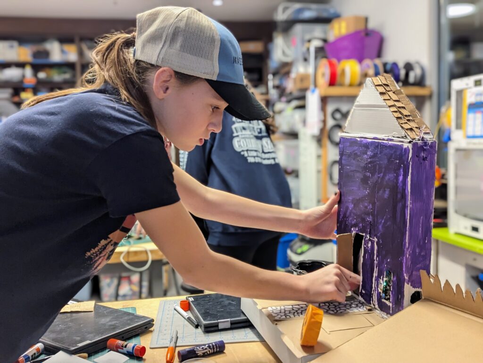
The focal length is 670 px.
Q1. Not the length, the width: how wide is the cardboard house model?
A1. 17 cm.

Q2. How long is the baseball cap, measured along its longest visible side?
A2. 28 cm.

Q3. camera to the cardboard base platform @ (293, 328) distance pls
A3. 119 cm.

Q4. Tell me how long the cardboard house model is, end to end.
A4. 45 cm.

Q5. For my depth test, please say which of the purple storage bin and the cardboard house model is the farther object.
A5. The purple storage bin.

